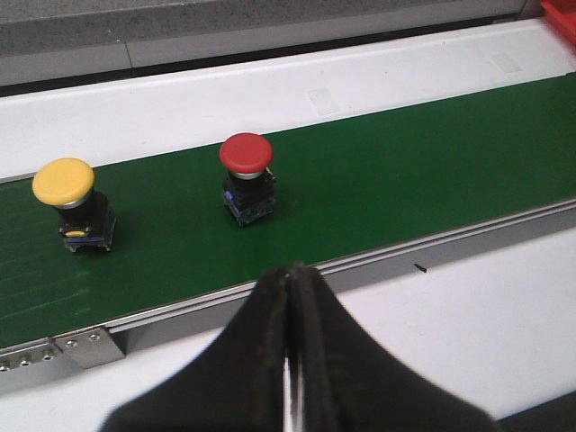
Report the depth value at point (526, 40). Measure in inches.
26.0
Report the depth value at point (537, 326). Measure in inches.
15.8
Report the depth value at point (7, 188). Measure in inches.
14.9
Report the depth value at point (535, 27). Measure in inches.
26.8
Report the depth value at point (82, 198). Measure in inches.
11.7
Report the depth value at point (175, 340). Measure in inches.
14.9
